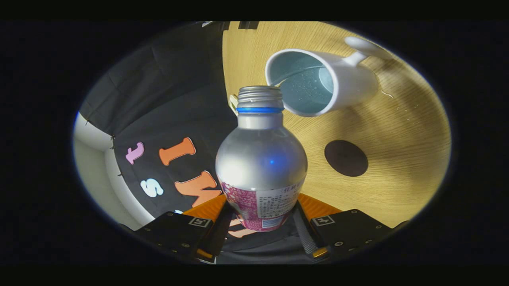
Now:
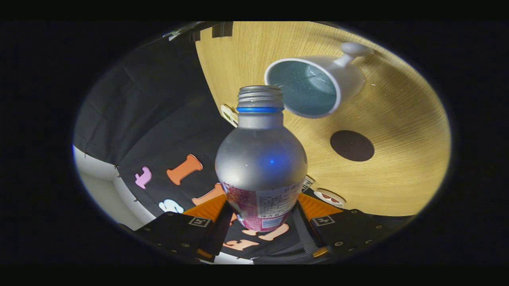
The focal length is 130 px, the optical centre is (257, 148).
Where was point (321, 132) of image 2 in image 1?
[317, 138]
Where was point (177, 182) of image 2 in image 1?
[166, 163]
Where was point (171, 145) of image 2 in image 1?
[172, 124]
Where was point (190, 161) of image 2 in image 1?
[185, 144]
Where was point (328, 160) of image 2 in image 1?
[318, 168]
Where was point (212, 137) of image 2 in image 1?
[213, 125]
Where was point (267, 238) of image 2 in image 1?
[239, 236]
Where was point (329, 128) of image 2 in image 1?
[326, 135]
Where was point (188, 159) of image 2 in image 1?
[183, 142]
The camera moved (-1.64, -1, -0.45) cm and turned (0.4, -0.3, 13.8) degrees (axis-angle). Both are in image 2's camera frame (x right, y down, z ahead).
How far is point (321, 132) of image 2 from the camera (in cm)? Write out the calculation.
In image 1: (317, 138)
Lens distortion: too large to triangulate
Depth ≈ 20.9 cm
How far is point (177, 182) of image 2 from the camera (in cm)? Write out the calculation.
In image 1: (166, 163)
Lens distortion: too large to triangulate
Depth ≈ 56.5 cm
